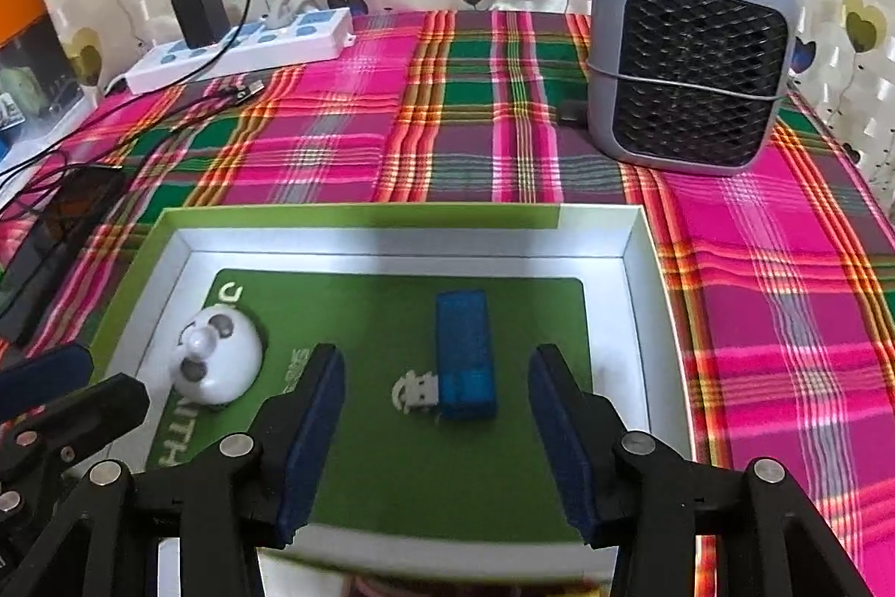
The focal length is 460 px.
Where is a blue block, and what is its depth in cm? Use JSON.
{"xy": [462, 316], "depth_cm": 18.1}
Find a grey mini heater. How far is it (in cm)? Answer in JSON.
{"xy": [691, 28], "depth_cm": 18.3}
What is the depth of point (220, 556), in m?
0.048
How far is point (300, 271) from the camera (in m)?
0.224
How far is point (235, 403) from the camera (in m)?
0.177
